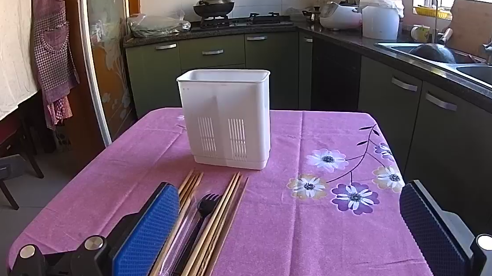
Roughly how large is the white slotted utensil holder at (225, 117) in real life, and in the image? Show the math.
Physical size ≈ 16.8 cm
Edges: (223, 69), (224, 166)
Size in the image = √((224 − 223)² + (166 − 69)²) = 97 px
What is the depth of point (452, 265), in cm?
6.2
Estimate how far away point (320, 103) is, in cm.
172.8
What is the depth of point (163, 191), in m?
0.099
